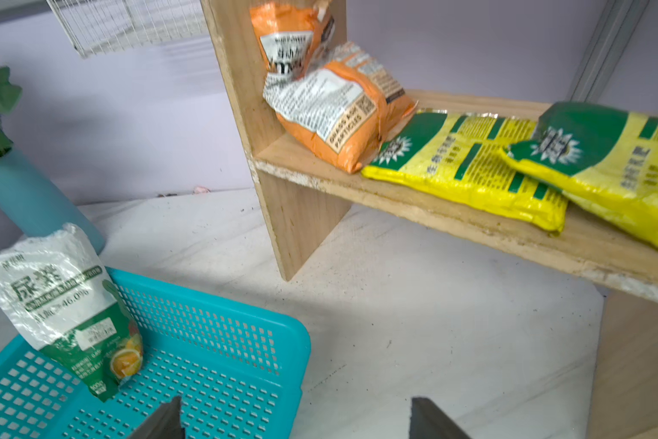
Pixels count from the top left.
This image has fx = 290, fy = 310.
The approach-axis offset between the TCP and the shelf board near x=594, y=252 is 9 centimeters.
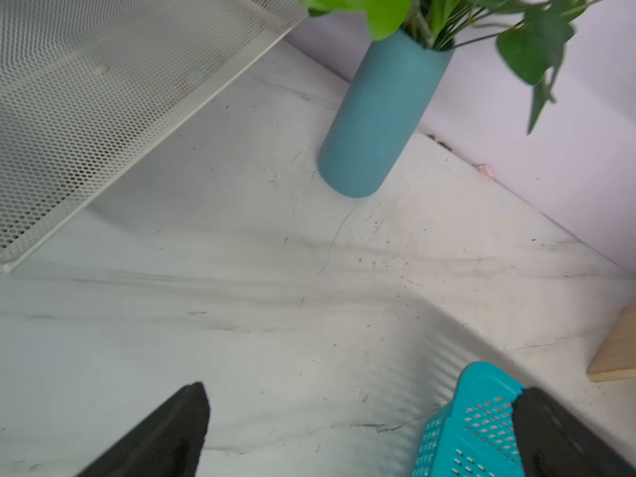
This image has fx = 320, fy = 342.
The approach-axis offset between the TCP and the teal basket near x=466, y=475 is 13 centimeters.
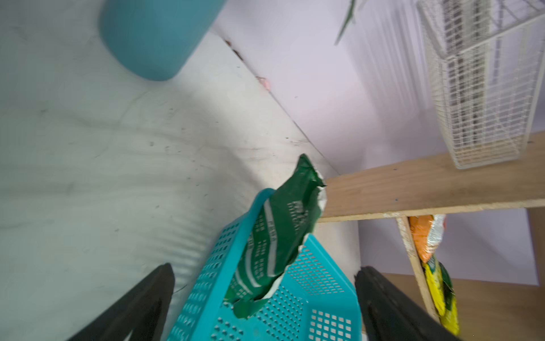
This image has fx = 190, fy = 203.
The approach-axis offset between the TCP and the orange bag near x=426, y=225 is 23 centimeters.
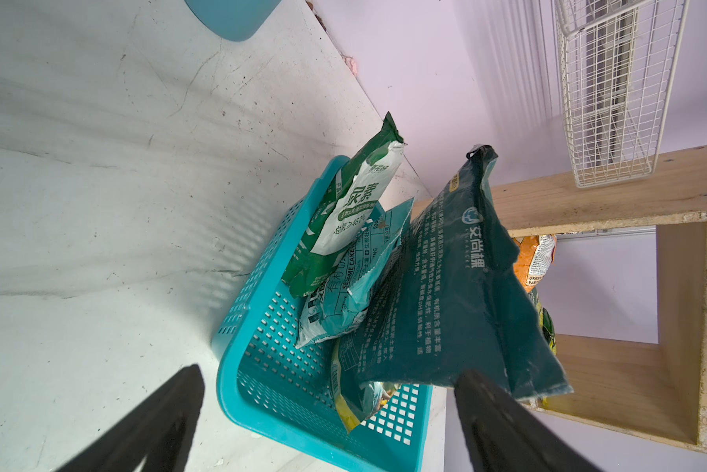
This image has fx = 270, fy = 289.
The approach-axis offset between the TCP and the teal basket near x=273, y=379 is 15 centimeters.
